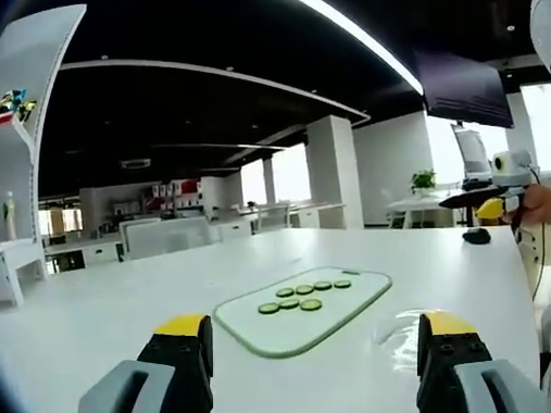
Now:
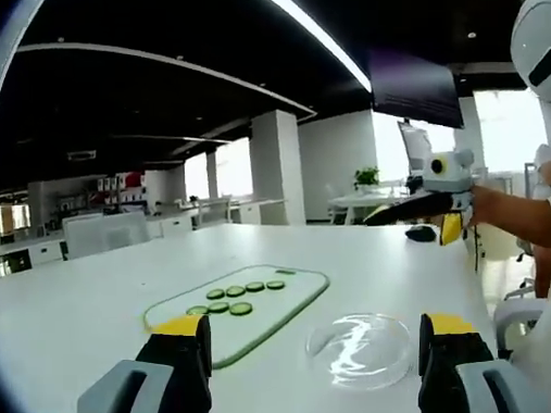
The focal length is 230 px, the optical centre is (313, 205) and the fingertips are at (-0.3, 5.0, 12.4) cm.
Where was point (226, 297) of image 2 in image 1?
[296, 295]
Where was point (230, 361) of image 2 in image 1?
[298, 351]
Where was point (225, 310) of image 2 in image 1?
[295, 306]
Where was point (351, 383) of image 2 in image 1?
[411, 369]
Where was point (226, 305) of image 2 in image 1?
[297, 302]
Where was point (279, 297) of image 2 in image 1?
[346, 294]
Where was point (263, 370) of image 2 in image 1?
[331, 358]
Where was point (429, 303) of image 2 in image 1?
[484, 302]
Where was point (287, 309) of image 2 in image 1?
[354, 305]
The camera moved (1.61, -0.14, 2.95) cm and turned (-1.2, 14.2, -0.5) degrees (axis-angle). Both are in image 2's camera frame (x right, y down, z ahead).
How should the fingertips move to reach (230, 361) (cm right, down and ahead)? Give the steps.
In image 1: (298, 351)
Lens distortion: too large to triangulate
Depth by eye ≈ 18.4 cm
Right of the camera ≈ -8.5 cm
Down from the camera ≈ 16.0 cm
Offset = (right, down, depth) - fingertips = (-8.5, 16.0, 18.4) - (-0.3, 5.0, 12.4) = (-8.2, 11.0, 6.0) cm
Between the fingers? no
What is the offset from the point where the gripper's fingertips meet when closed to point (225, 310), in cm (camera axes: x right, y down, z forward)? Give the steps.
In image 1: (295, 306)
Lens distortion: too large to triangulate
Depth by eye ≈ 28.5 cm
Right of the camera ≈ -12.5 cm
Down from the camera ≈ 14.9 cm
Offset = (right, down, depth) - fingertips = (-12.5, 14.9, 28.5) - (-0.3, 5.0, 12.4) = (-12.2, 9.9, 16.1) cm
Between the fingers? no
